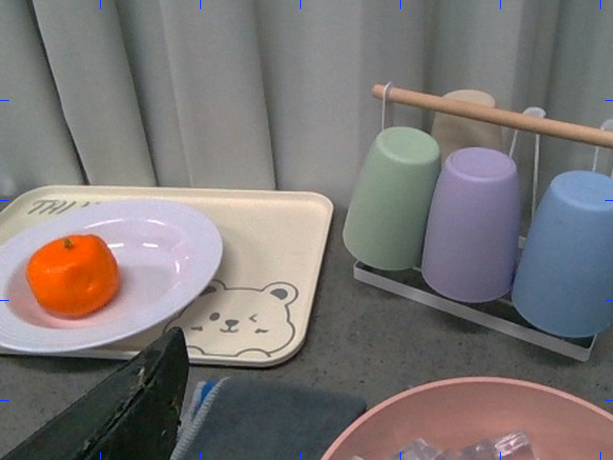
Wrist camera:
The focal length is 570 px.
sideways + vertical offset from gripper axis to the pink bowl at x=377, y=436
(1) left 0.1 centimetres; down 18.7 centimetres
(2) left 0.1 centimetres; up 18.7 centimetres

1

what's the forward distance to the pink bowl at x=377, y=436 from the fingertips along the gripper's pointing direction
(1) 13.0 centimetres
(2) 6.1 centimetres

1

